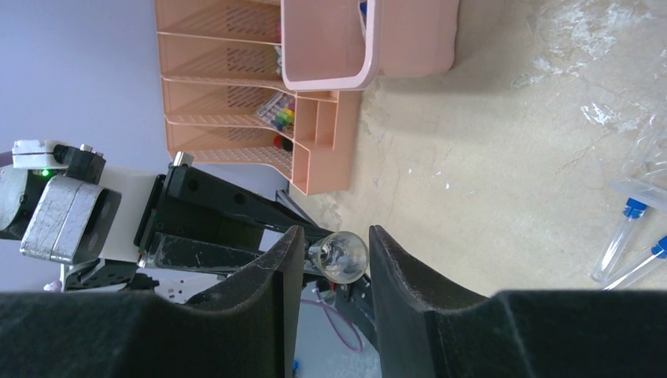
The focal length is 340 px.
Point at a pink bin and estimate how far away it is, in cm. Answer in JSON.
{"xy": [334, 61], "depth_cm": 50.8}
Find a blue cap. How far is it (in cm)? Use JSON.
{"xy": [635, 208], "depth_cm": 27.1}
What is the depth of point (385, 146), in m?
0.543
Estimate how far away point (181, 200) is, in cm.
21.8
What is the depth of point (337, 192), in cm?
68.5
